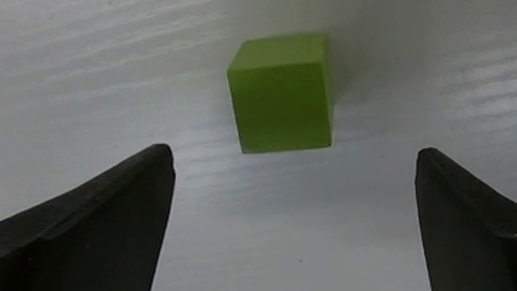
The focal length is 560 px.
**Does the lime-green block at column 280, row 73 measure wider than 1 centimetre across? (yes/no)**
yes

**What depth would a depth sensor at the camera report for the lime-green block at column 280, row 73? Report lengths in centimetres. Just the number.**
14.1

